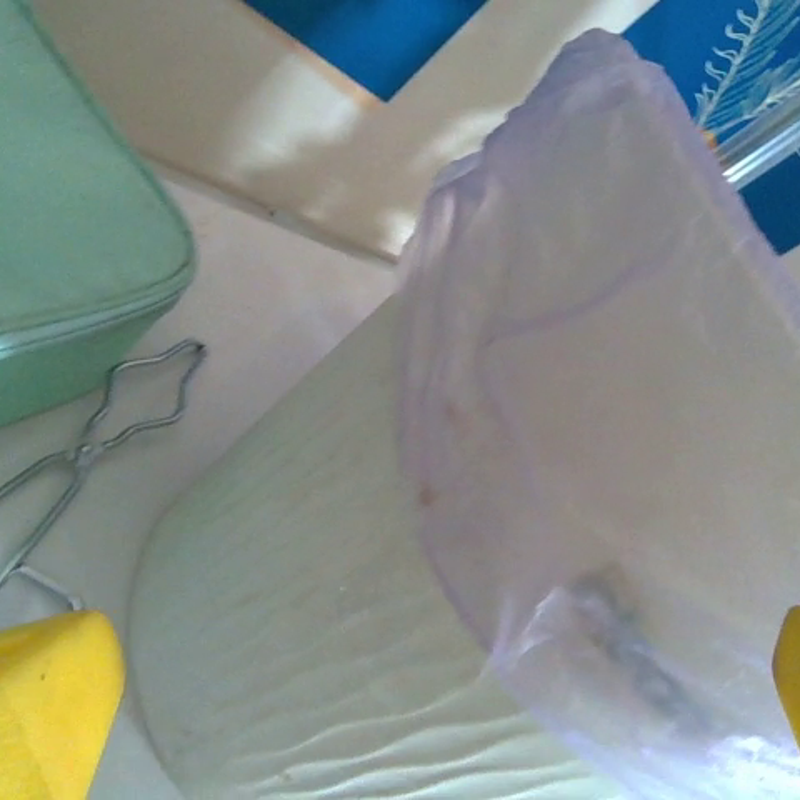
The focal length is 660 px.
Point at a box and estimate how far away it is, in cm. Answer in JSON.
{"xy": [0, 250], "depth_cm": 24.7}
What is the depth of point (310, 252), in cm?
58.7
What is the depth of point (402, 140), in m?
0.587
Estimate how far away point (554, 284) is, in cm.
16.0
